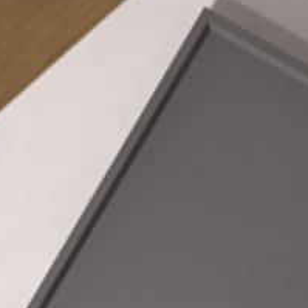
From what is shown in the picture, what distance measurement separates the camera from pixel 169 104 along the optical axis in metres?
0.380

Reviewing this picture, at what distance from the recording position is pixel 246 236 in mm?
363

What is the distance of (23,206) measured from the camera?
0.390 meters

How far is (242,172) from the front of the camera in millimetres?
368

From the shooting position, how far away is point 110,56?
1.287 ft

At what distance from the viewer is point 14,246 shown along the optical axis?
388 millimetres
